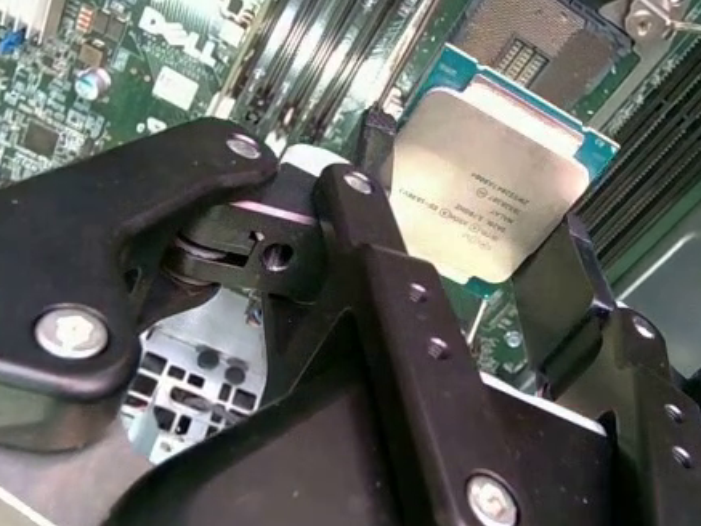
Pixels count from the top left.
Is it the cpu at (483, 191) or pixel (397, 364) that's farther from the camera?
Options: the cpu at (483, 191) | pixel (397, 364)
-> the cpu at (483, 191)
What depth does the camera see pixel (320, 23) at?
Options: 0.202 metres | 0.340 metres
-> 0.202 metres
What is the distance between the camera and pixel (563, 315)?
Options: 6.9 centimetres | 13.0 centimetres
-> 13.0 centimetres
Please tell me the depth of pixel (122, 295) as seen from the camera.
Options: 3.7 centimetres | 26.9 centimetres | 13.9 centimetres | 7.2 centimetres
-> 7.2 centimetres
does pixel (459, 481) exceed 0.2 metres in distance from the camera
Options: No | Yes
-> No
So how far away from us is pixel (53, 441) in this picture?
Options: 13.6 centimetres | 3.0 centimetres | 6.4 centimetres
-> 6.4 centimetres
